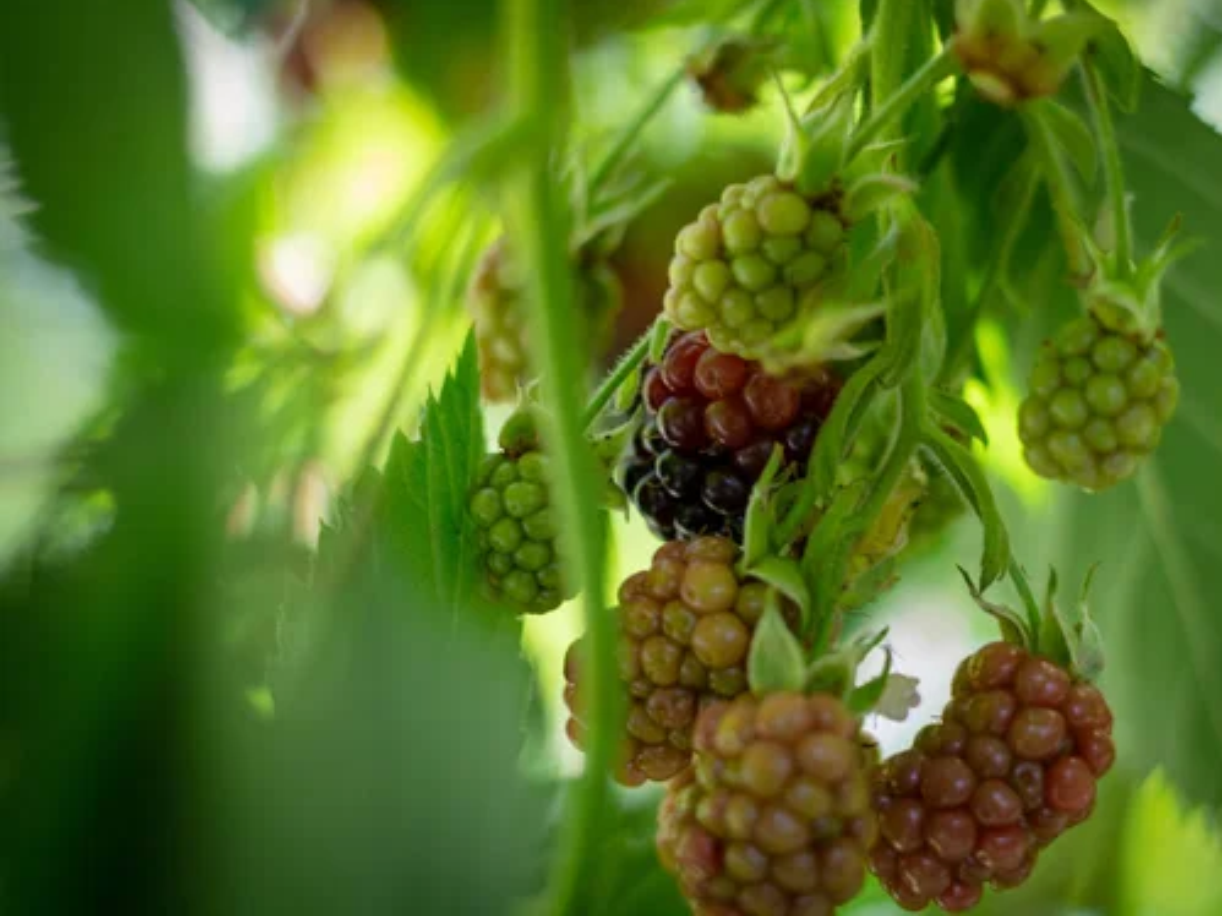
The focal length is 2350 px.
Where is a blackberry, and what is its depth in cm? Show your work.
Pixel: (990, 780)
Endpoints: (895, 897), (1071, 677)
Apparent span = √((1071 - 895)² + (897 - 677)²) = 282 px
Actual span ≈ 2.6 cm
Distance = focal length · actual span / apparent span = 2350 · 2.6 / 282 = 21.7 cm
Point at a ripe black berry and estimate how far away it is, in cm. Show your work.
Pixel: (716, 437)
Endpoints: (637, 508), (819, 371)
Apparent span = √((819 - 637)² + (508 - 371)²) = 228 px
Actual span ≈ 2.1 cm
Distance = focal length · actual span / apparent span = 2350 · 2.1 / 228 = 21.6 cm
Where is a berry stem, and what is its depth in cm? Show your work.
Pixel: (1110, 162)
Endpoints: (1088, 52), (1130, 268)
Apparent span = √((1130 - 1088)² + (268 - 52)²) = 220 px
Actual span ≈ 2.1 cm
Distance = focal length · actual span / apparent span = 2350 · 2.1 / 220 = 22.4 cm
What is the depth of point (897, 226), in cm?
21.1
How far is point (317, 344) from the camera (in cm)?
18.4
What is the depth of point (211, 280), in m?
0.149
